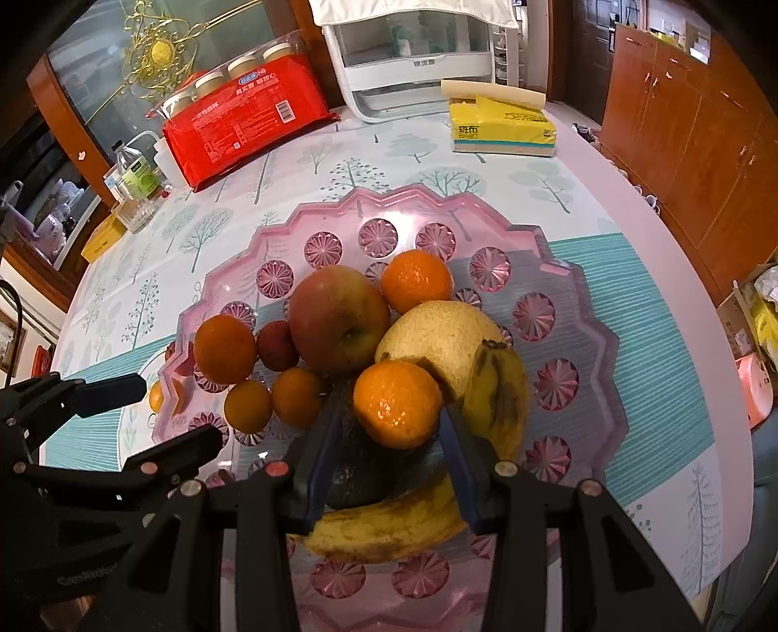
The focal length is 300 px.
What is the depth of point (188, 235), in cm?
35.9
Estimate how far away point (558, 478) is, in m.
0.115
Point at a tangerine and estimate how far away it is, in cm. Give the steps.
Location: (414, 277)
Endpoints: (381, 290), (447, 268)
Apparent size = √((447 - 381)² + (290 - 268)²) = 70 px
Physical size ≈ 4.3 cm
Distance from the camera = focal length · physical size / apparent size = 300 · 4.3 / 70 = 18.4 cm
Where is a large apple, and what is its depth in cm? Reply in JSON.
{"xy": [339, 314], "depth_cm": 16.5}
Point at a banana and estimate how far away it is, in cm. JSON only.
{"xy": [398, 527], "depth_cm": 11.1}
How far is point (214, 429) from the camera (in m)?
0.116
